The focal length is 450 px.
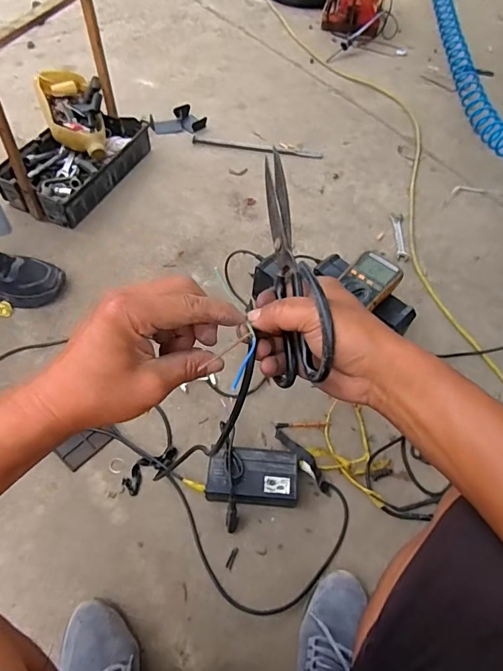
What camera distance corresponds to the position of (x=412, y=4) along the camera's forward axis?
1.42 m

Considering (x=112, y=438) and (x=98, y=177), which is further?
(x=98, y=177)

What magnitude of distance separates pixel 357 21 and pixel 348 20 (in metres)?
0.03

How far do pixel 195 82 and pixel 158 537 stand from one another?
118.2 cm

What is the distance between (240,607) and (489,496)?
48.4cm

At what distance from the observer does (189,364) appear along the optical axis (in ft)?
1.02

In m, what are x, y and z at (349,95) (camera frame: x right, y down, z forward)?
(0.273, -0.667, 1.244)

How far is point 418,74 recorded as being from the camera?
127.8cm

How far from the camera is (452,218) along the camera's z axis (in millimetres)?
1011

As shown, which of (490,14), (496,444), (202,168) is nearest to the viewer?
(496,444)

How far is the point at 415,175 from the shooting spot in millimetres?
1083

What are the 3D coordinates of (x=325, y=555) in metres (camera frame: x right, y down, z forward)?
(0.111, 0.332, 0.676)

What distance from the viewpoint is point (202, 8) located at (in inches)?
57.43

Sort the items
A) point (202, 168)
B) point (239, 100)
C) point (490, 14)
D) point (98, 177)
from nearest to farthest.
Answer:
point (98, 177) → point (202, 168) → point (239, 100) → point (490, 14)

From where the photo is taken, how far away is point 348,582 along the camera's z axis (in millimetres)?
621

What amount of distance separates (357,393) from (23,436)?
225 millimetres

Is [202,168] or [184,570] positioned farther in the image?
[202,168]

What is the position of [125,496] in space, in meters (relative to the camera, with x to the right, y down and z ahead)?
(-0.200, 0.255, 0.709)

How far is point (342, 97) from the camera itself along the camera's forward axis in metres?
1.24

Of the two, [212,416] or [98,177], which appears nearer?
[212,416]

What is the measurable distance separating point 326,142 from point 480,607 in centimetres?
108.7

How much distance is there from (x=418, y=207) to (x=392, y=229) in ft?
0.31

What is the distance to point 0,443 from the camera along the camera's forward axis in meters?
0.26
